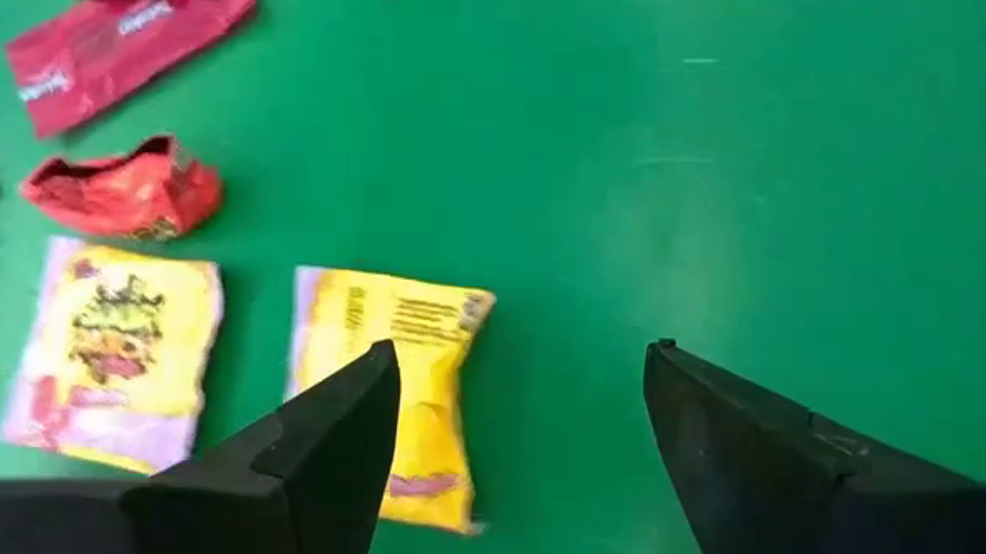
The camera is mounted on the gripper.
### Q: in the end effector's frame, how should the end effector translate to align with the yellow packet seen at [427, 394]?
2.6 cm to the left, 4.2 cm down.

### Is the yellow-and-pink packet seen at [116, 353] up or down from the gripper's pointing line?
Down.

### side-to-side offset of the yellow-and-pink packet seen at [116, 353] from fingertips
14.6 cm to the left.

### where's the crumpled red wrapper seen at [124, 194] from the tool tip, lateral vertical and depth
14.4 cm to the left, 1.3 cm up, 10.6 cm forward.

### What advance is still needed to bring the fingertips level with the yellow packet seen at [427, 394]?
5.5 cm.

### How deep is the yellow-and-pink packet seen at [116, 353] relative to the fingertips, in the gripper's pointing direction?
8.3 cm.

